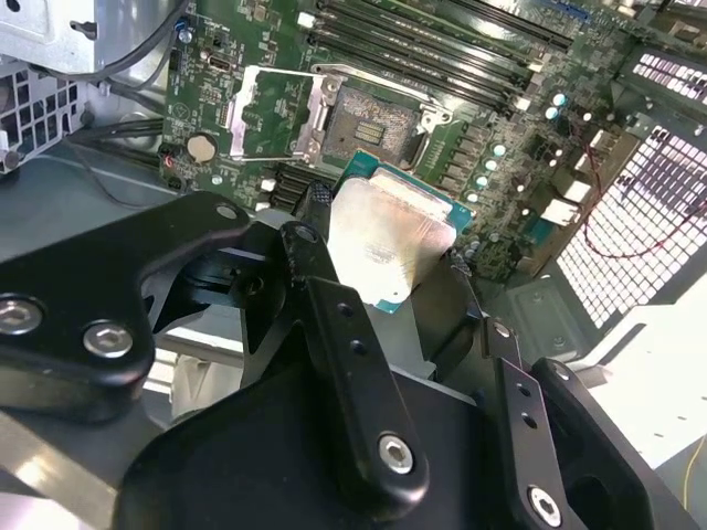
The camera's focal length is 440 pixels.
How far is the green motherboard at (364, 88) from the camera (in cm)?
29.7
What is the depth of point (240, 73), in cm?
29.4
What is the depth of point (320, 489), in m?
0.060
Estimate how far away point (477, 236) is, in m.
0.364
